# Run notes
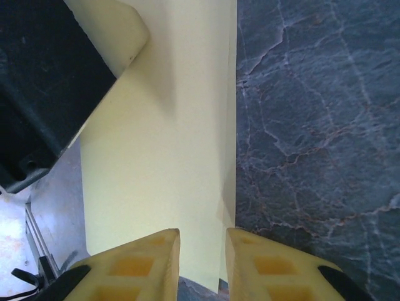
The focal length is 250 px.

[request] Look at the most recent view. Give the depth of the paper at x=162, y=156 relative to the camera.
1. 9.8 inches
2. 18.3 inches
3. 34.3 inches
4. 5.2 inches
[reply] 4
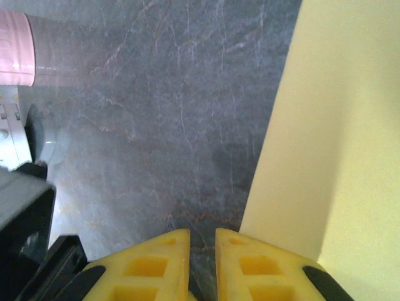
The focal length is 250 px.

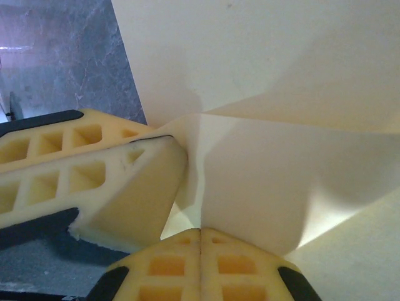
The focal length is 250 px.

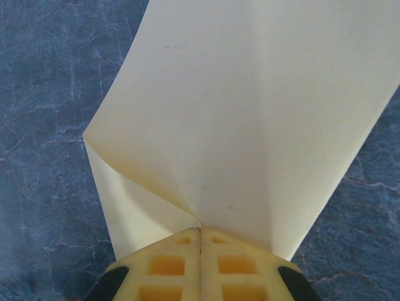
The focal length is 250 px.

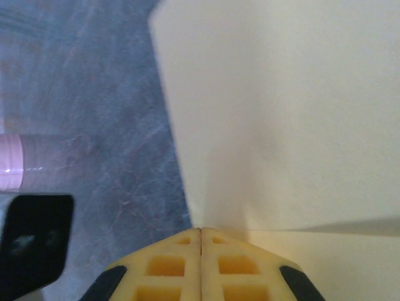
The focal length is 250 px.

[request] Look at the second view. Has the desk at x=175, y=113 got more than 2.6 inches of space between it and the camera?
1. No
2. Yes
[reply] 2
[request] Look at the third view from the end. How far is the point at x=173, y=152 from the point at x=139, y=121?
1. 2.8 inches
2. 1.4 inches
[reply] 2
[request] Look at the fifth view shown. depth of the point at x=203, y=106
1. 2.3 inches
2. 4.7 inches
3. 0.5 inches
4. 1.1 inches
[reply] 2
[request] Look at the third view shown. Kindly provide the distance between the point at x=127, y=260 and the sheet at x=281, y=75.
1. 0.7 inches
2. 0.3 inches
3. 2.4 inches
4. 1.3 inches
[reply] 3
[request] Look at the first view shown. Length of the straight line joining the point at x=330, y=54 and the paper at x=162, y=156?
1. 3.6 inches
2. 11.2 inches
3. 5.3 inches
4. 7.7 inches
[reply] 1
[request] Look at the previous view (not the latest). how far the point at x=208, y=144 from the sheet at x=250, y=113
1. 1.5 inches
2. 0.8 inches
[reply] 2
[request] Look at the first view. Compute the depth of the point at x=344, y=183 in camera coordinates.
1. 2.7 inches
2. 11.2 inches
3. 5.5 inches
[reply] 1
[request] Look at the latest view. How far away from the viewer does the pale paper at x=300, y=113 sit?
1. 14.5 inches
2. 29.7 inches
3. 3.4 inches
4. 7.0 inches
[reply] 3
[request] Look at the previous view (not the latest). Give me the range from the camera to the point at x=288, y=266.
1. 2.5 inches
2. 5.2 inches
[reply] 1
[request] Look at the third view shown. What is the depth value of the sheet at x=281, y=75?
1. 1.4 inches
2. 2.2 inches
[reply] 2
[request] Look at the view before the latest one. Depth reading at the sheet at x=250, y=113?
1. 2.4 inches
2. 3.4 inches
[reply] 2
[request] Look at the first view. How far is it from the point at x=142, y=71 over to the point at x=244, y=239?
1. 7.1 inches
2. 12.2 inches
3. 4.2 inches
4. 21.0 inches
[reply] 3
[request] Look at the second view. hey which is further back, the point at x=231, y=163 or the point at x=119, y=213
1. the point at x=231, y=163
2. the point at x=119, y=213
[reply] 2
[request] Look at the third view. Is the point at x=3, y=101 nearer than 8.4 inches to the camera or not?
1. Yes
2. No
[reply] 2
